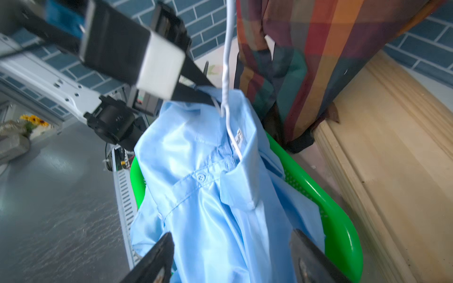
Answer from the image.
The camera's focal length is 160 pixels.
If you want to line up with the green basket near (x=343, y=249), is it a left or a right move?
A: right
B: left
A
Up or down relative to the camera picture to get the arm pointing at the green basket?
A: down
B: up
A
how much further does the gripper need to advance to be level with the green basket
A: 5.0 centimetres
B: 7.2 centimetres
B
